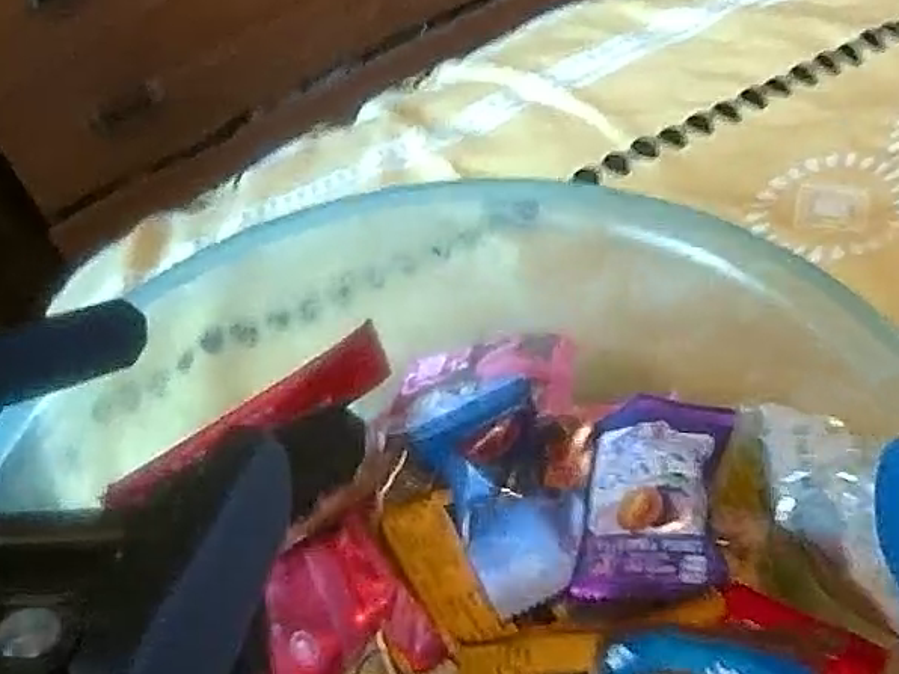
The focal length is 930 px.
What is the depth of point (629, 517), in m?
0.288
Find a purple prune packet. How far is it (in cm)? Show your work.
Location: (653, 457)
Opposite edges: (586, 497), (710, 504)
Apparent span = √((710 − 586)² + (504 − 497)²) = 124 px
Real span ≈ 4.1 cm
Distance = focal length × real span ÷ apparent span = 930 × 4.1 ÷ 124 = 30.7 cm
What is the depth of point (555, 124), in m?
0.543
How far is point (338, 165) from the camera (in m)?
0.556
